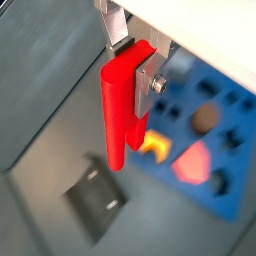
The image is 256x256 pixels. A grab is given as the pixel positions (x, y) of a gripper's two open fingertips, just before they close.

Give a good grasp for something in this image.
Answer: [[191, 107], [213, 136]]

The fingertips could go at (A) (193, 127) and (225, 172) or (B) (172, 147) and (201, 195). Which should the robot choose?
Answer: B

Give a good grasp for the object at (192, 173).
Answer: [[185, 140], [194, 189]]

